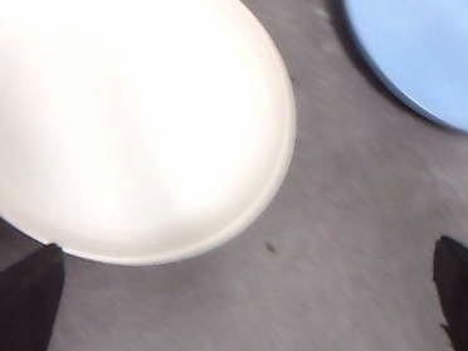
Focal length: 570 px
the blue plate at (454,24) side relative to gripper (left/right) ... right
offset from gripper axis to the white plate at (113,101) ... left: 8.5 centimeters, then down: 4.1 centimeters
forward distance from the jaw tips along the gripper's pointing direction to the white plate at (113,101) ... 22.5 centimeters
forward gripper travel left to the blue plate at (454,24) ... 37.6 centimeters
